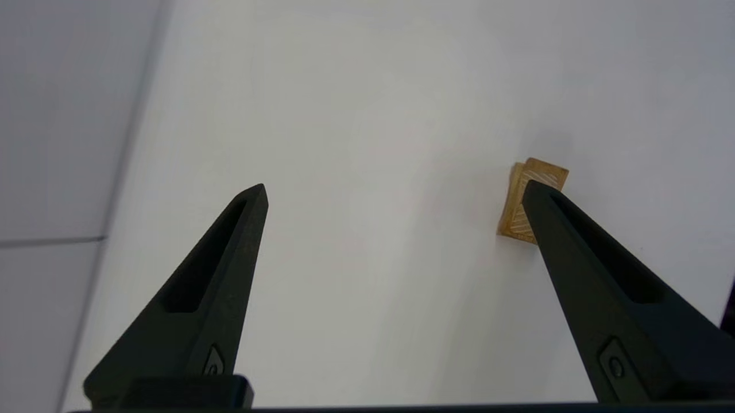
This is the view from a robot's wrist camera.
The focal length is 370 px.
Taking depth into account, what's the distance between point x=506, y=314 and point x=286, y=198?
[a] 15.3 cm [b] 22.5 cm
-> b
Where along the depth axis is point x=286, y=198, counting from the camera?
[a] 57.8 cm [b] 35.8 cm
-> b
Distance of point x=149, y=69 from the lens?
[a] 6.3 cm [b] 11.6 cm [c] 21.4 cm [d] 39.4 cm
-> d
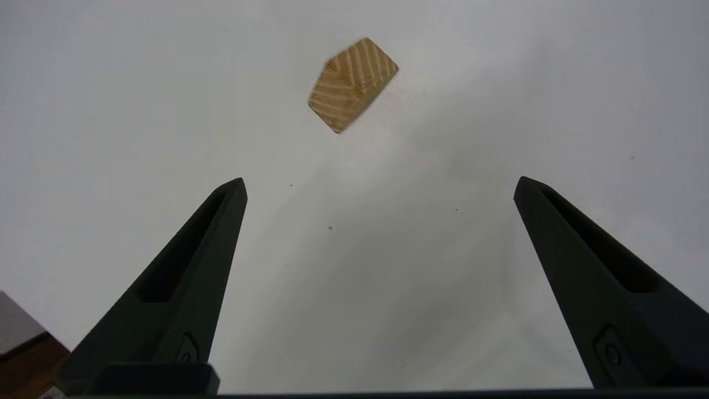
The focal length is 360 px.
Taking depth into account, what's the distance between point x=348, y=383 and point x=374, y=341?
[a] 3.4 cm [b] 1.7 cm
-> a
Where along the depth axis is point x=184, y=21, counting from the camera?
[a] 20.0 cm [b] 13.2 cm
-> a
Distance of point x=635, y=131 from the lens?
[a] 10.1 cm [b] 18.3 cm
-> b
